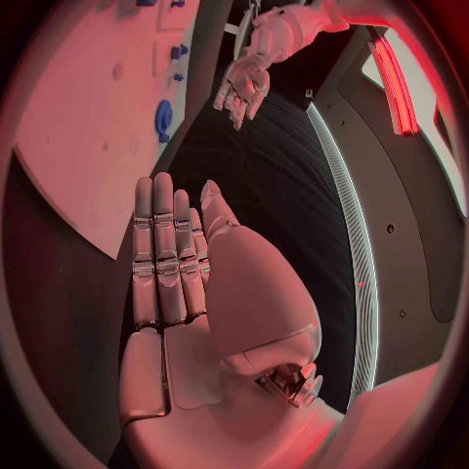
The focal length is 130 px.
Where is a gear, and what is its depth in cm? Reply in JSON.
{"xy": [163, 120], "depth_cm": 22.7}
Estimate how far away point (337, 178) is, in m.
1.379
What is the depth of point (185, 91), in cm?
29.4
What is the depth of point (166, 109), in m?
0.223
